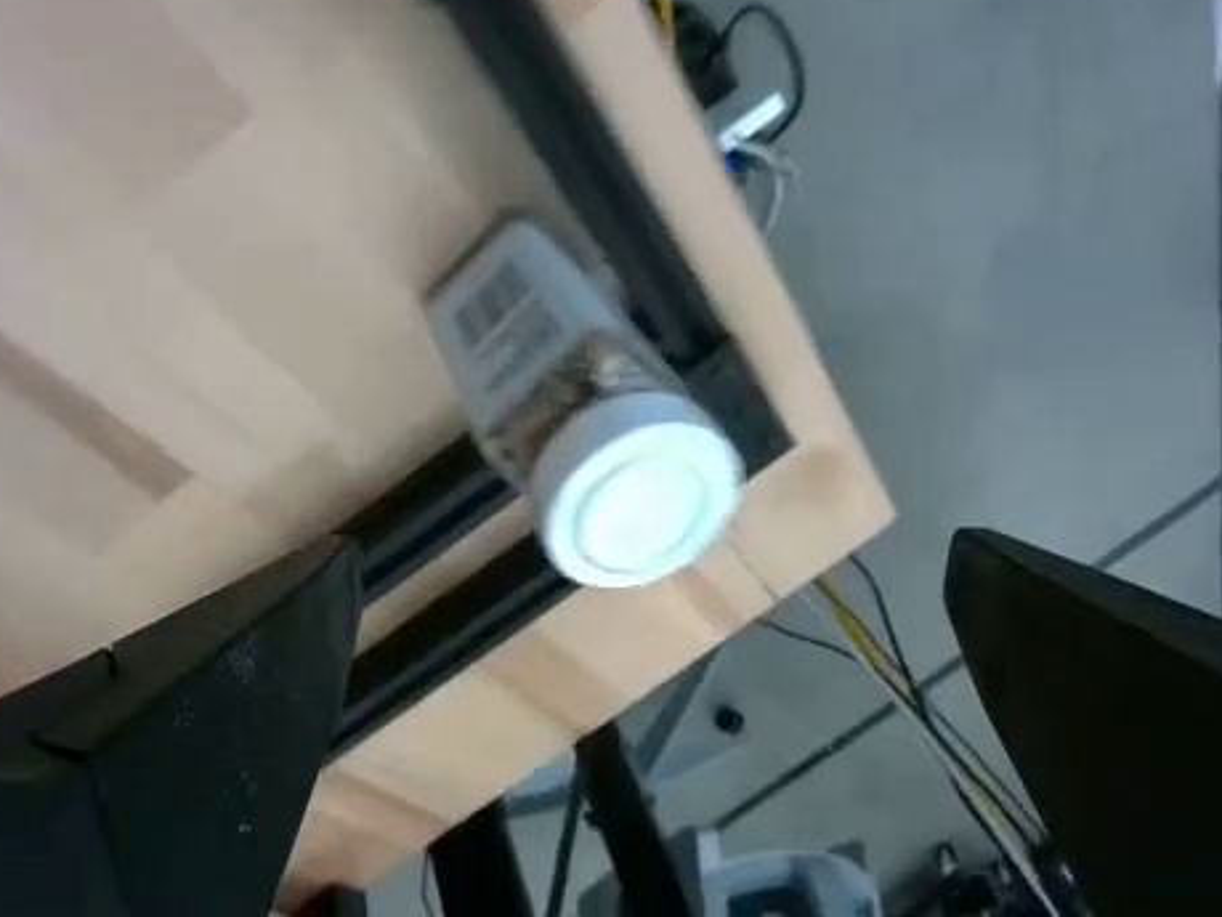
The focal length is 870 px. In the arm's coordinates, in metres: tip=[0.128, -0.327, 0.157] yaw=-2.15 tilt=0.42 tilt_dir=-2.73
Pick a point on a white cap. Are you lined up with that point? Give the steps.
White cap: pixel (646, 503)
Spot straight below the gripper: (425, 188)
Offset right in the image ≈ 0.024 m
Offset up in the image ≈ -0.040 m
Image right, in the arm's axes = (cos(yaw), sin(yaw)) = (cos(-2.15), sin(-2.15)) = (-0.547, -0.837)
Image up, in the arm's axes = (-sin(yaw), cos(yaw)) = (0.837, -0.547)
Move = offset right * image right + offset up * image up = 0.024 * (-0.547, -0.837) + (-0.040) * (0.837, -0.547) = (-0.047, 0.002) m
Target = tip + move = (0.128, -0.327) + (-0.047, 0.002) = (0.081, -0.325) m
Distance to move = sqrt((-0.047)^2 + 0.002^2) = 0.047 m
Lined up (within 0.02 m)? 0.047 >= 0.02, so no
